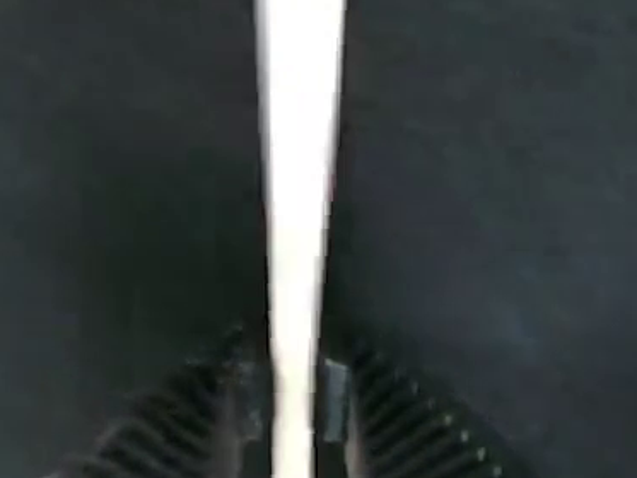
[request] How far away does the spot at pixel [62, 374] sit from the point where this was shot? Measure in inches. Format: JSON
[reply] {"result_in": 4.9}
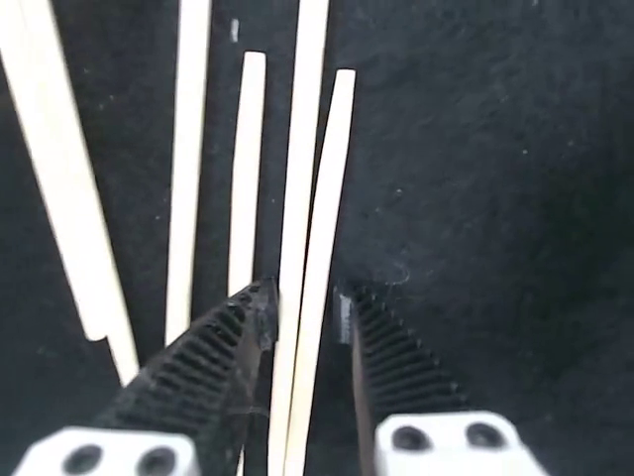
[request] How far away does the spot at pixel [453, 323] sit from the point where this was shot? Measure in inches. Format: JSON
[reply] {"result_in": 4.9}
